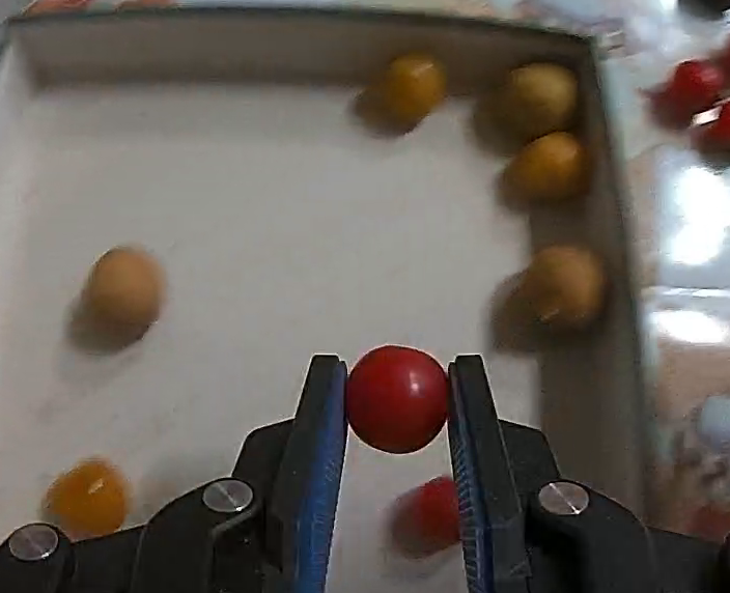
1. Estimate the true distance between point [593, 540] and the red cherry tomato at [395, 397]. Use cm. Reply in plain English.
About 5.0 centimetres, straight-line.
2. camera to point [457, 561] distance pls
Use cm. Reply in plain English.
It's 18.2 centimetres away.
3. So how far away from us is the white tray at [289, 43] in this picture (cm)? Reply in plain English.
That's 20.5 centimetres.
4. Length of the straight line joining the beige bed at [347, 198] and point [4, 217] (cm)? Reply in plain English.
No beige bed in view, so I can't say.
